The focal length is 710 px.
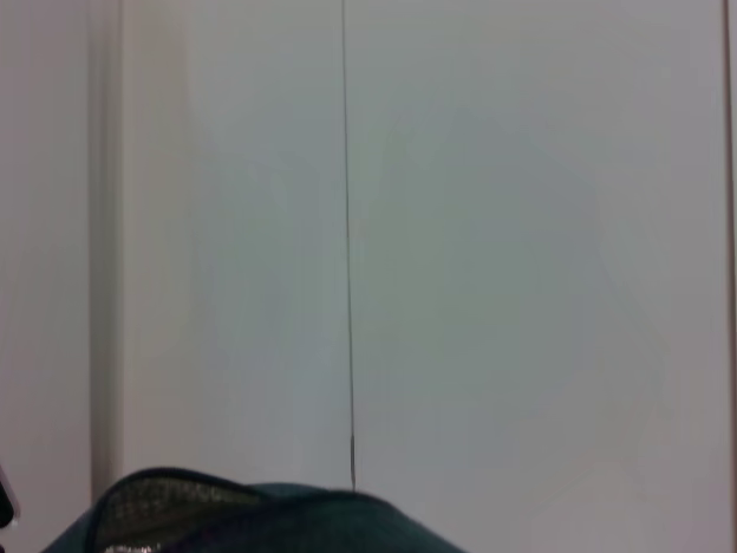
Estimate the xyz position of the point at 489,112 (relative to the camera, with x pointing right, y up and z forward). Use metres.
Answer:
(0.086, 0.116, 0.508)

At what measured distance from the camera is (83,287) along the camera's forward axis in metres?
1.409

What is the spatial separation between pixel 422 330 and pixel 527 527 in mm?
163

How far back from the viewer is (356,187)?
0.644 m

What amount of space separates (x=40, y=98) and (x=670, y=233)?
126.0 cm

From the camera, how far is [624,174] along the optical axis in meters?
0.425

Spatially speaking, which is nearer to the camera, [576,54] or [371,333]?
[576,54]

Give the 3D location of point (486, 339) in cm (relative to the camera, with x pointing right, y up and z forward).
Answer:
(8.4, -4.5, 51.2)

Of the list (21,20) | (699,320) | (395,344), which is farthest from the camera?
(21,20)

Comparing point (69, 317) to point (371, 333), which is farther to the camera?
point (69, 317)

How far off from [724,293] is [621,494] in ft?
0.452

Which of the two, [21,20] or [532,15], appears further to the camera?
[21,20]

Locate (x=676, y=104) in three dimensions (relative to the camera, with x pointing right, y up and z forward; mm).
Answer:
(171, 95, 399)

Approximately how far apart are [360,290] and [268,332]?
6.89 inches

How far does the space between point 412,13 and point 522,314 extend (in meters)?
0.262

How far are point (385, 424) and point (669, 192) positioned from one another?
0.999ft

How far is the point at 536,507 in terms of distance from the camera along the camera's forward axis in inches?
18.99

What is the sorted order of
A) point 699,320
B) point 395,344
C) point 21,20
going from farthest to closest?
1. point 21,20
2. point 395,344
3. point 699,320

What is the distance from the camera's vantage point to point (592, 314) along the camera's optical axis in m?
0.445

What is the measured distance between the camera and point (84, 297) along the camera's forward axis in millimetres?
1409

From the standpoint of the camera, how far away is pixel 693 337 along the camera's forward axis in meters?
0.398

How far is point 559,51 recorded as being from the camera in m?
0.456

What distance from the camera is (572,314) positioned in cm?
45.5
